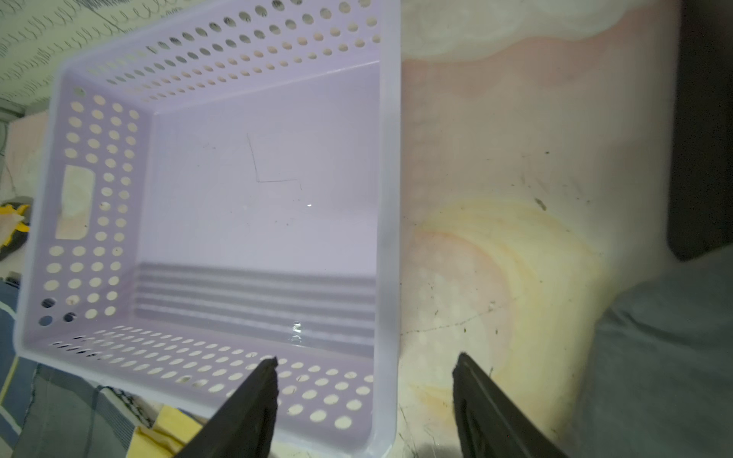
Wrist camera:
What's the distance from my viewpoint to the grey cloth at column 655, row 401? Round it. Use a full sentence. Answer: Relative to the camera, the grey cloth at column 655, row 401 sits at a depth of 13 centimetres.
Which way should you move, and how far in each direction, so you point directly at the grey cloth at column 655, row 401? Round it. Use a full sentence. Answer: The horizontal and vertical correction to target the grey cloth at column 655, row 401 is 15 centimetres right and 4 centimetres down.
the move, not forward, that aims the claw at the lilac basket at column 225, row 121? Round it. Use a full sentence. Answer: To center the lilac basket on the tool axis, the gripper moves 15 centimetres left and 6 centimetres up.
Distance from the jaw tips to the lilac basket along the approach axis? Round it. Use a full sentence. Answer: Along the gripper's pointing direction, the lilac basket lies ahead of the fingertips by 23 centimetres.
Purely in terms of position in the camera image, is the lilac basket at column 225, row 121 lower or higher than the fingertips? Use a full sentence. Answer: In the camera image, the lilac basket at column 225, row 121 appears higher than the fingertips.
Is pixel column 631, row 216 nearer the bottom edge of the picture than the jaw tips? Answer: No.
